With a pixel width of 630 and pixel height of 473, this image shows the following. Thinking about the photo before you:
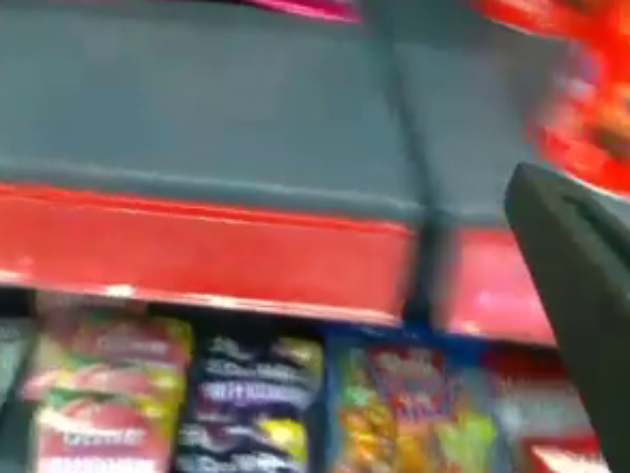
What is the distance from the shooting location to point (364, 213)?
0.26 m

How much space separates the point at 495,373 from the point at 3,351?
0.50 meters

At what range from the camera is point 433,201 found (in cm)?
27.9

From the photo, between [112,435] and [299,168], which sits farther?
[112,435]

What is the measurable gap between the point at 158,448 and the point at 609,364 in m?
0.54

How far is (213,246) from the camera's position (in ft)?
0.84

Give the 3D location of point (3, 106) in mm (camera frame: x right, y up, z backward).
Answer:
(-133, 55, -279)

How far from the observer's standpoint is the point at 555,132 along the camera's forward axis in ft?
1.04

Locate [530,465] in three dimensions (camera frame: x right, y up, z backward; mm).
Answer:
(185, -204, -672)

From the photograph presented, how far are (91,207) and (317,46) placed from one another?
0.17m

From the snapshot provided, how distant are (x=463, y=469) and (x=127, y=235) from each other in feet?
1.58

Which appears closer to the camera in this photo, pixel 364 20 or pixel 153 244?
pixel 153 244

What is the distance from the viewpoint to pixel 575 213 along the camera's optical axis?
0.12 meters

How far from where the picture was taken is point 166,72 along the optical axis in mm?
322

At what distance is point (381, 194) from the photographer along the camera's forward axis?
0.890 feet

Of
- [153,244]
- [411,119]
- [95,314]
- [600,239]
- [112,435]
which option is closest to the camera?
[600,239]

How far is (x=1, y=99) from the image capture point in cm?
28.3

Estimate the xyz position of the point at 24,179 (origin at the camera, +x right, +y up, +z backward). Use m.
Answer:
(-0.109, 0.021, -0.248)

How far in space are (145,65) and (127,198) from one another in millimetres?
102

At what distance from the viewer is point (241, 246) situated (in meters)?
0.26

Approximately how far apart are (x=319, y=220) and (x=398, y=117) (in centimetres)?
8.7

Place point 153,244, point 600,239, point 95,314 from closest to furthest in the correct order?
point 600,239 < point 153,244 < point 95,314

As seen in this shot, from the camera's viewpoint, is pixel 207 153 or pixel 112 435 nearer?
pixel 207 153
